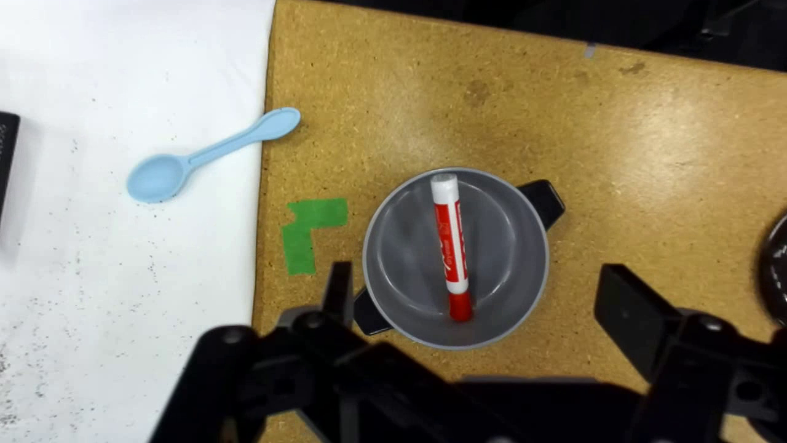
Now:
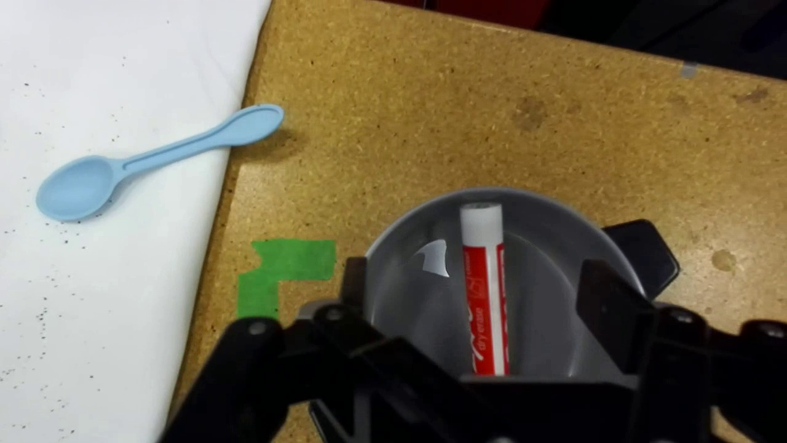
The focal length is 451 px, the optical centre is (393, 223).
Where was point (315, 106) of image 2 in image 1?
[318, 99]
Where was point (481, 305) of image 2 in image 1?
[447, 238]
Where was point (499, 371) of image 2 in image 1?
[461, 277]
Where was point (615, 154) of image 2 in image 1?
[537, 119]
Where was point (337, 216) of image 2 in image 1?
[345, 181]
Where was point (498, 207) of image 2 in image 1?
[455, 178]
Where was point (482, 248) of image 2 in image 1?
[445, 205]
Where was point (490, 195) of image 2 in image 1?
[449, 171]
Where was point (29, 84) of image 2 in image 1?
[96, 100]
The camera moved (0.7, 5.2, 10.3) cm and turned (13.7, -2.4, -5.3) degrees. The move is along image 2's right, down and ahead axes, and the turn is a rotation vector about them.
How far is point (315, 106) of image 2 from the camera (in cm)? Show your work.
In image 1: (318, 99)
Lens distortion: small
With the camera's turn undone = (318, 99) rotated by (-13.7, 2.4, 5.3) degrees = (346, 205)
Shift in y = 205 − 106 = 99 px
Pixels from centre = 205 − 223 = -18 px
Depth = (focal length × move down − pixels from centre × move ahead) / shift = (451 × 5.2 − (-18) × 10.3) / 99 = (2345.2 − (-185.4)) / 99 = 2530.6 / 99 = 25.6 cm
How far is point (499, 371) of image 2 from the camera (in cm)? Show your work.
In image 1: (461, 277)
Lens distortion: small
With the camera's turn undone = (461, 277) rotated by (-13.7, 2.4, 5.3) degrees = (474, 400)
Shift in y = 400 − 371 = 29 px
Pixels from centre = 400 − 223 = 177 px
Depth = (focal length × move down − pixels from centre × move ahead) / shift = (451 × 5.2 − 177 × 10.3) / 29 = (2345.2 − 1823.1) / 29 = 522.1 / 29 = 18.0 cm
